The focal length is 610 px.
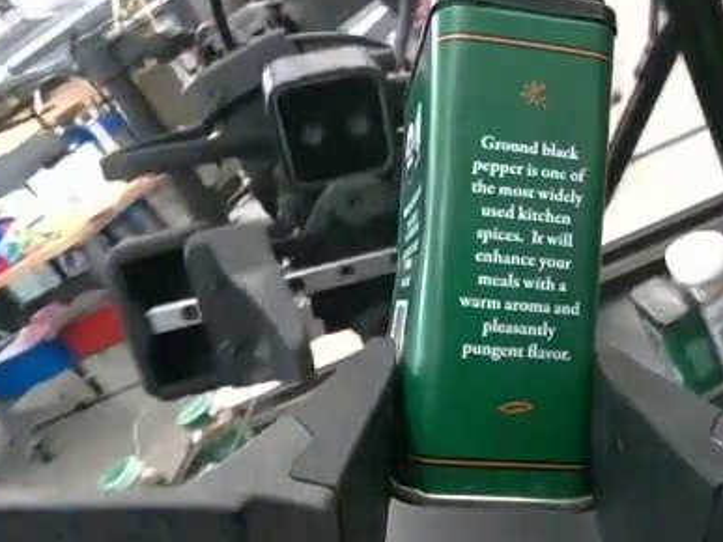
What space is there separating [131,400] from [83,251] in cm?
106.7

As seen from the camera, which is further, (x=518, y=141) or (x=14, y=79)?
(x=14, y=79)

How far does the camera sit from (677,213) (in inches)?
25.22

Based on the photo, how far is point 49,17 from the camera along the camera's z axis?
4.30m

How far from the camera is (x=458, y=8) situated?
90 millimetres

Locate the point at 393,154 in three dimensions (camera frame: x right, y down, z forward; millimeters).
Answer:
(13, -47, 241)

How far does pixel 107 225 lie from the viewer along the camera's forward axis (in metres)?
3.16

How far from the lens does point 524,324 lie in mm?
87

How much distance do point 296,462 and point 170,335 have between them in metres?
0.17

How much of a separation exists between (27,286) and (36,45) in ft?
5.62

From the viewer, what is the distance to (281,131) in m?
0.23

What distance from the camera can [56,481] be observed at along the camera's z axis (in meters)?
3.35

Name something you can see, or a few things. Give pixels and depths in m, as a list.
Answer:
- tin [499, 234]: 0.087 m

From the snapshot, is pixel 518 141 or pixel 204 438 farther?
pixel 204 438

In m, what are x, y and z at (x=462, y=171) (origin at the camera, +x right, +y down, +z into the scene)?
(0.015, -0.015, 0.088)

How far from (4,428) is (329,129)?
3931 mm

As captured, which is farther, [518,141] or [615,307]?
[615,307]

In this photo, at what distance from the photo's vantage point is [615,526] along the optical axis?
3.18 inches
